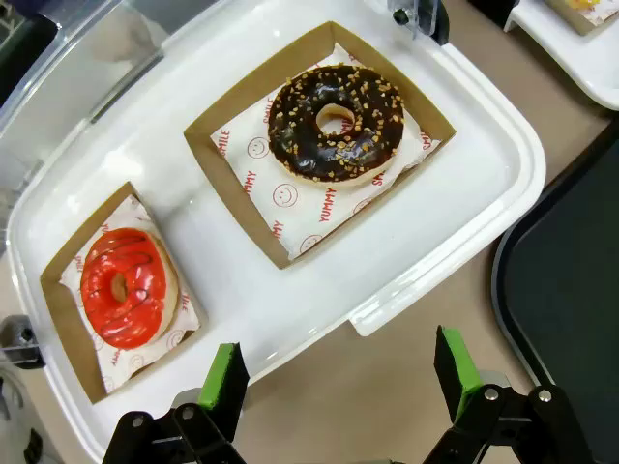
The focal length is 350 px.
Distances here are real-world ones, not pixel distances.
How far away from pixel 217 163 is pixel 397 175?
5.09 inches

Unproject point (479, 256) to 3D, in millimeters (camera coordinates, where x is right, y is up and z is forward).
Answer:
(117, -13, 223)

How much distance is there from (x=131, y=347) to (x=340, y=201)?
19.0cm

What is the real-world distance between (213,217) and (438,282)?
169 millimetres

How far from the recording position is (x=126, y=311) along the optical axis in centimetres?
22.6

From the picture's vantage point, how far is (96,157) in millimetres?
299

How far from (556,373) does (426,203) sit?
164 millimetres

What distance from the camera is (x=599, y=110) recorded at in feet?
0.696

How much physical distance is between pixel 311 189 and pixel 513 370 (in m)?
0.195

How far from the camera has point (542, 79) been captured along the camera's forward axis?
0.742ft

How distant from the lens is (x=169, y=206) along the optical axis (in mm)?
272

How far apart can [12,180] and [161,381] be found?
26.0cm

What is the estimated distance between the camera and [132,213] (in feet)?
0.831

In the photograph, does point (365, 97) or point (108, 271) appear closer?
point (365, 97)

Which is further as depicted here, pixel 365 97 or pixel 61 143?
pixel 61 143

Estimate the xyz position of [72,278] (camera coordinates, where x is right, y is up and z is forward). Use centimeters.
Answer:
(-22.4, -3.9, 27.7)

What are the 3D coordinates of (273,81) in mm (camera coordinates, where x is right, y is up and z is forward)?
(-28, 119, 250)

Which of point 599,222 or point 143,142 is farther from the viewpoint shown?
point 143,142

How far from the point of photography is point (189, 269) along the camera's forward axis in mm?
260

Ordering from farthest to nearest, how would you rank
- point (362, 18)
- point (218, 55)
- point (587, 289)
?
point (218, 55) > point (362, 18) > point (587, 289)

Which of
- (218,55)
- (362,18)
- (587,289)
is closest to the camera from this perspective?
(587,289)

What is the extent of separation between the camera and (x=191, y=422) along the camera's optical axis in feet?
0.288

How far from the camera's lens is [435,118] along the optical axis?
21.4 cm
